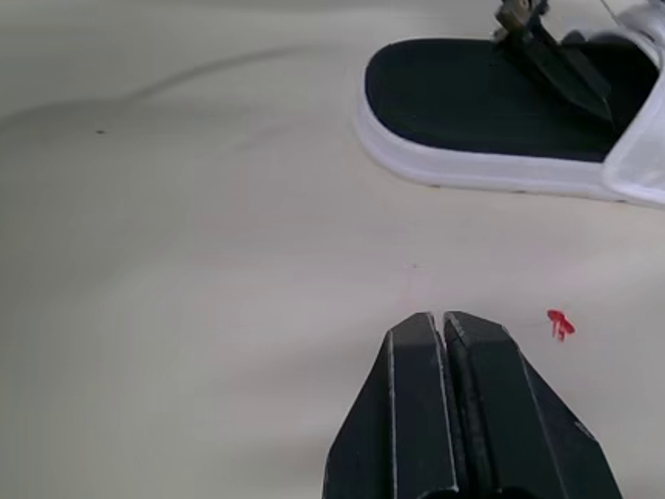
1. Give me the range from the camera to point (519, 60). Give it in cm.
That's 29.0 centimetres.
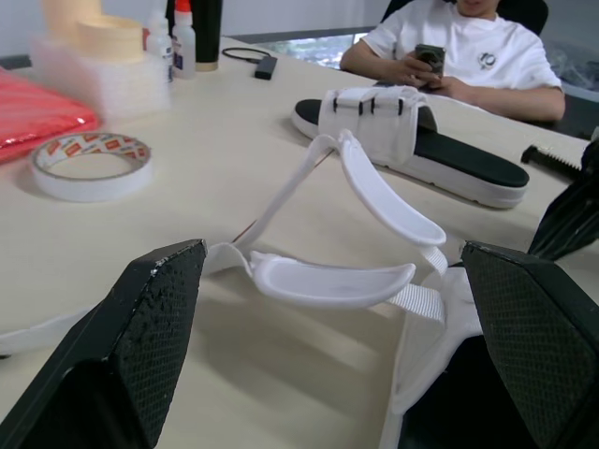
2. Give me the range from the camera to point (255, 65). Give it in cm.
That's 61.8 centimetres.
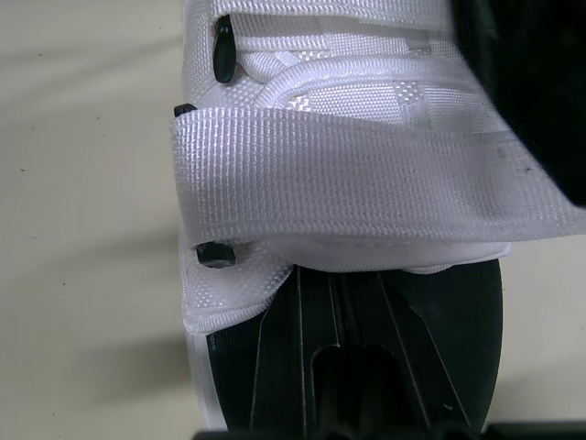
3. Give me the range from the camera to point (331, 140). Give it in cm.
That's 6.0 centimetres.
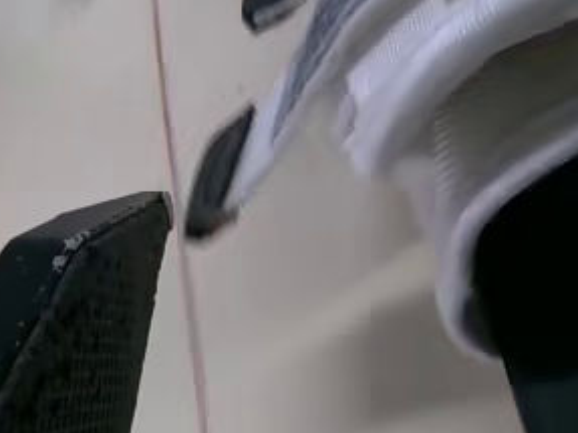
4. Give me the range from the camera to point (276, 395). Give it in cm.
That's 20.5 centimetres.
